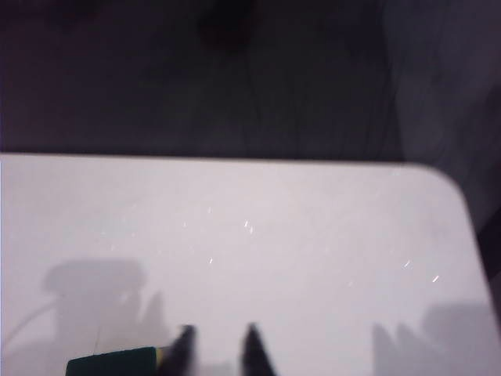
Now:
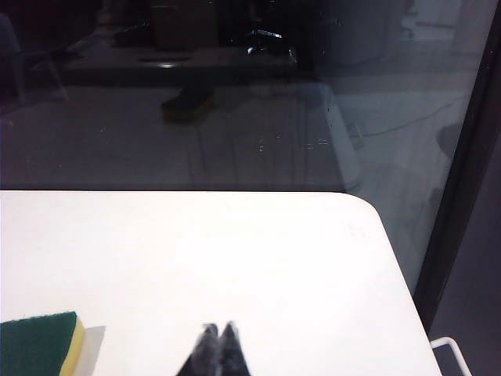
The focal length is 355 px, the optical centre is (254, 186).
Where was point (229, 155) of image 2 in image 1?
[292, 129]
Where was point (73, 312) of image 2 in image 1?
[153, 346]
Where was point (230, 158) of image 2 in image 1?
[293, 132]
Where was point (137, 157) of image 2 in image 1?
[186, 129]
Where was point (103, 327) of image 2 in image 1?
hidden
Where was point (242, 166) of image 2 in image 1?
[306, 139]
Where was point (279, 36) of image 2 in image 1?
out of view
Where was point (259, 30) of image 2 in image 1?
out of view
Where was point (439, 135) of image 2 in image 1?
out of view
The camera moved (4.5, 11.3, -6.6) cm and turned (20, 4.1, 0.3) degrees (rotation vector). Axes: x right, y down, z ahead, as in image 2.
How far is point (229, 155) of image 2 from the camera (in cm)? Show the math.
In image 1: (292, 129)
Lens distortion: small
Without the rotation = (292, 129) rotated by (-20, -4.1, -0.3) degrees = (266, 254)
Disparity in y = 254 - 155 = 99 px
Pixels from centre = 254 - 186 = 68 px
Depth = (focal length * move down - pixels from centre * move ahead) / disparity = (355 * 11.3 - 68 * (-6.6)) / 99 = (4011.5 - (-448.8)) / 99 = 4460.3 / 99 = 45.1 cm
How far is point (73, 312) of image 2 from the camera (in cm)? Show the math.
In image 1: (153, 346)
Lens distortion: small
Without the rotation = (153, 346) rotated by (-20, -4.1, -0.3) degrees = (93, 541)
Disparity in y = 541 - 312 = 229 px
Pixels from centre = 541 - 186 = 355 px
Depth = (focal length * move down - pixels from centre * move ahead) / disparity = (355 * 11.3 - 355 * (-6.6)) / 229 = (4011.5 - (-2343)) / 229 = 6354.5 / 229 = 27.7 cm
